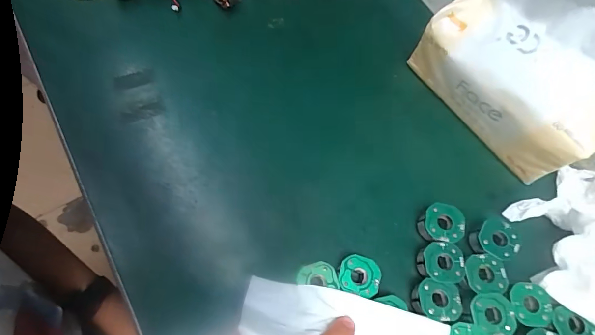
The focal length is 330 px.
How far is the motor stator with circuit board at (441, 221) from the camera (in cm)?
27.8
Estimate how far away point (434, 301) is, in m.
0.24
